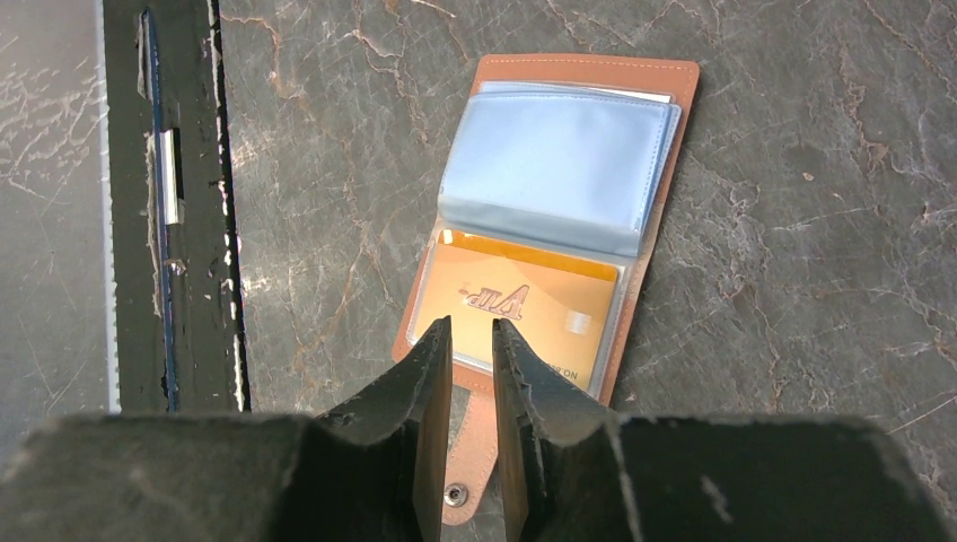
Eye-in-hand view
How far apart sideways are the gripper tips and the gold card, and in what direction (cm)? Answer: right 0.9 cm
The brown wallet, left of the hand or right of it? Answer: right
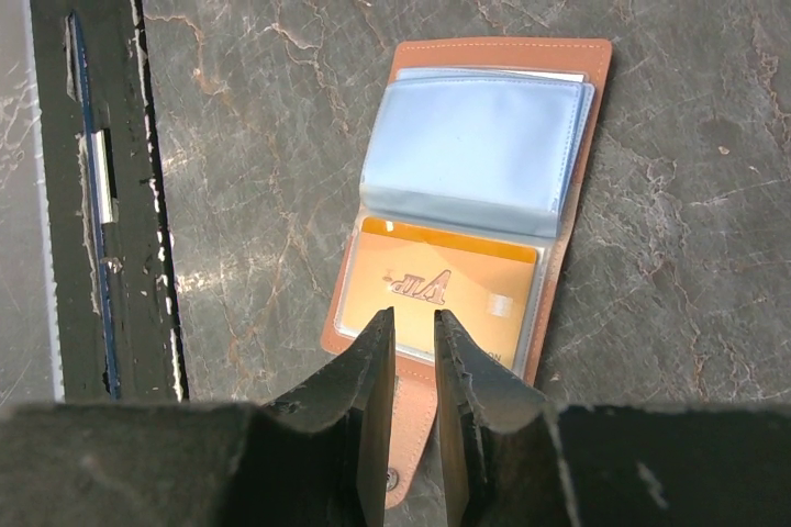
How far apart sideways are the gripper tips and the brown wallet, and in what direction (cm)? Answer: right 6.3 cm
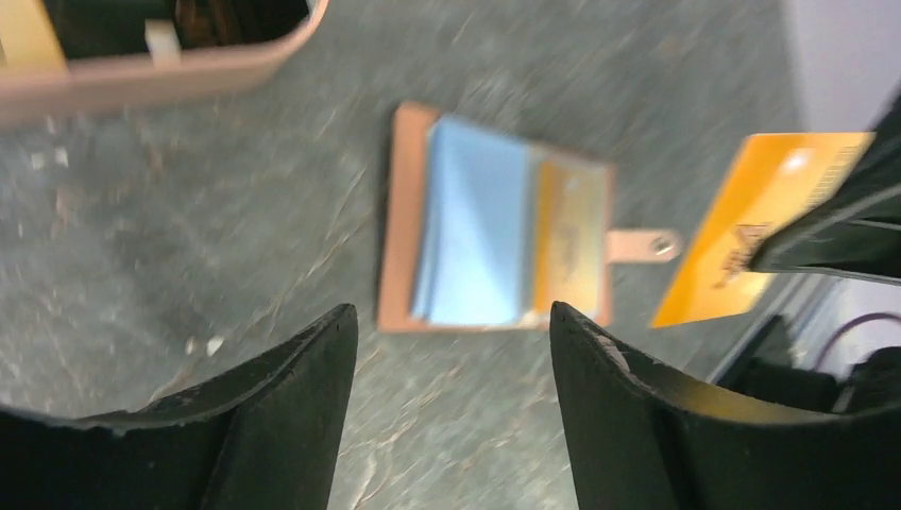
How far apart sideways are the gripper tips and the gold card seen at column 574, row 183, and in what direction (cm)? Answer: right 7.2 cm
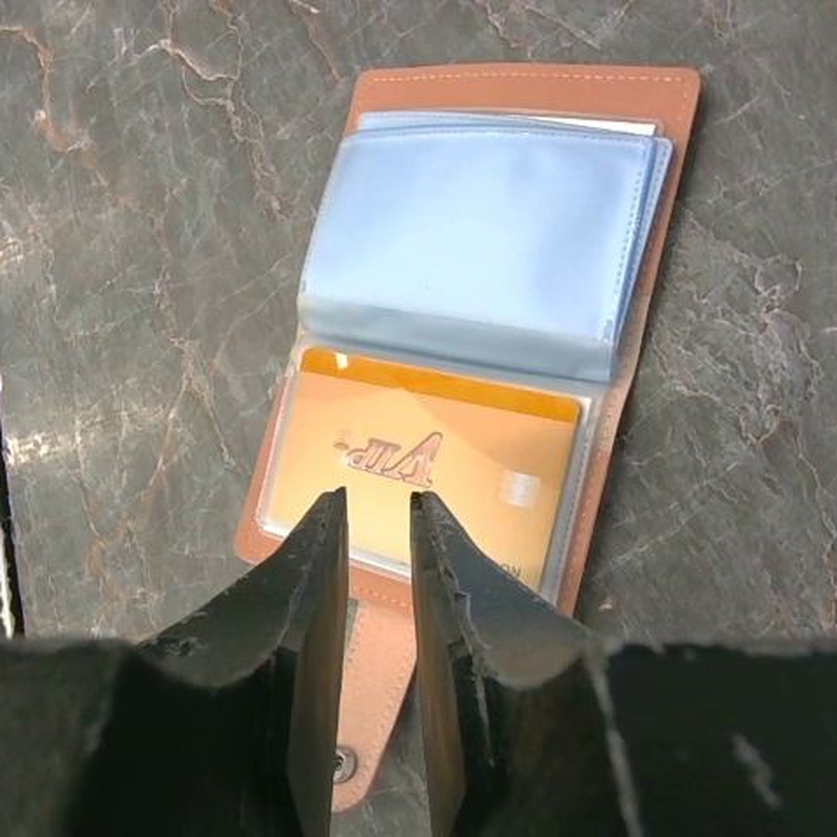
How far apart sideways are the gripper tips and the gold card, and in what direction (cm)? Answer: right 0.5 cm
